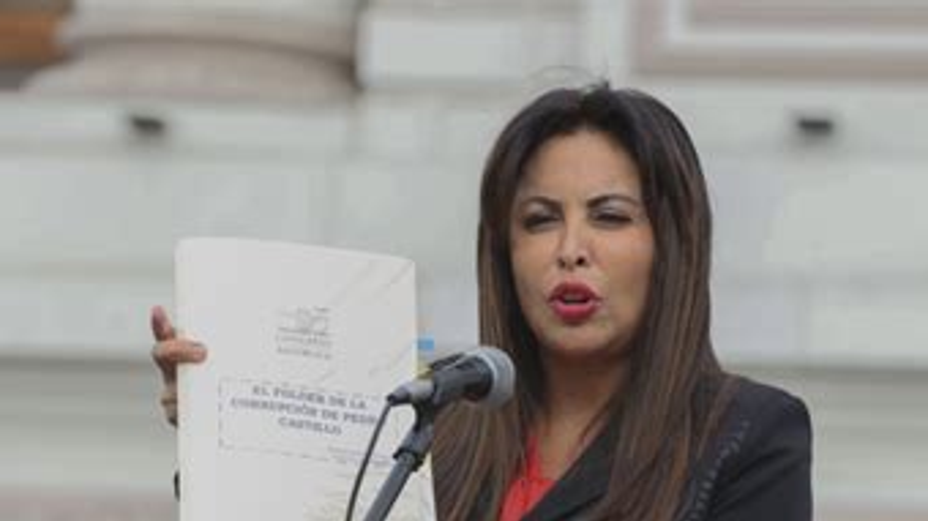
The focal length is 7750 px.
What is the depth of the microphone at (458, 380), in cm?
793.0
